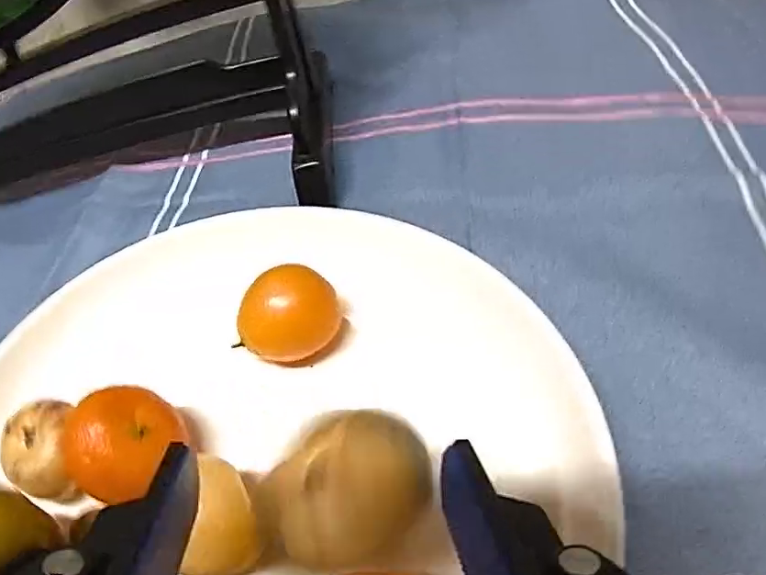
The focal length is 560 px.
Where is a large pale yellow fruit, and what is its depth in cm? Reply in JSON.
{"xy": [352, 484], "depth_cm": 14.5}
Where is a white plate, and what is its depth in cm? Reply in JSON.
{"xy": [444, 343], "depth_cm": 19.2}
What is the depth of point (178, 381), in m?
0.223
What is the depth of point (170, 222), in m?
0.313
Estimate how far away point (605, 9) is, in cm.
32.3
